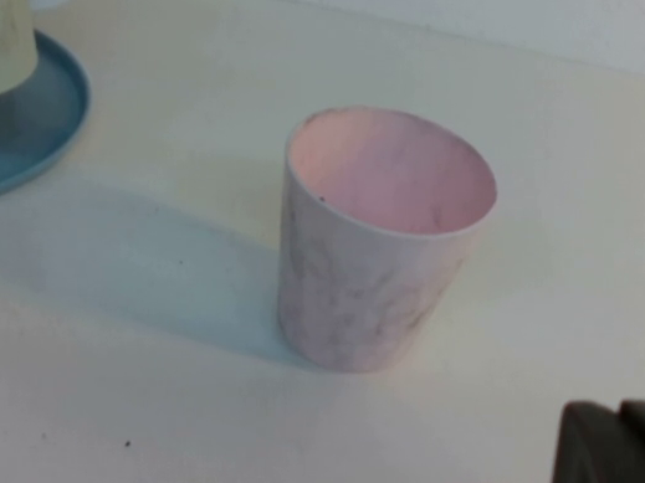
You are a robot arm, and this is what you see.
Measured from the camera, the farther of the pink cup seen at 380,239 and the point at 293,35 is the point at 293,35.
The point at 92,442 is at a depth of 0.246 m.
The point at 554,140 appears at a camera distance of 0.412 m.
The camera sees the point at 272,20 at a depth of 0.447 m.
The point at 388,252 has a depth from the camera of 0.224 m.
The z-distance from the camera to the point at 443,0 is 0.468 m.
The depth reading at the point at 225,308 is 0.293 m.
